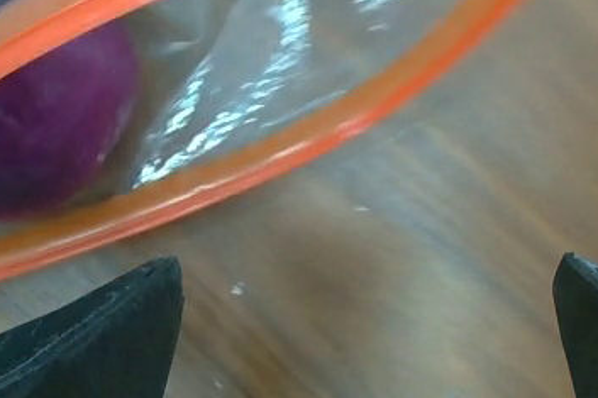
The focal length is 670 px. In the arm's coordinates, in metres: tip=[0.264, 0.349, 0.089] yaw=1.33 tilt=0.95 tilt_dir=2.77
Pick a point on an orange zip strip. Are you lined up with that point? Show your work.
Orange zip strip: pixel (14, 44)
Spot straight below the gripper: (328, 260)
Gap right in the picture ≈ -0.075 m
Gap up in the picture ≈ 0.048 m
Picture right, in the arm's axes = (cos(yaw), sin(yaw)) = (cos(1.33), sin(1.33)) = (0.238, 0.971)
Picture up, in the arm's axes = (-sin(yaw), cos(yaw)) = (-0.971, 0.238)
Move = gap right × picture right + gap up × picture up = -0.075 × (0.238, 0.971) + 0.048 × (-0.971, 0.238) = (-0.064, -0.061) m
Goal = tip + move = (0.264, 0.349) + (-0.064, -0.061) = (0.200, 0.288) m
Length of the move = √((-0.064)² + (-0.061)²) = 0.088 m
Lined up (within 0.02 m)? 0.088 ≥ 0.02, so no
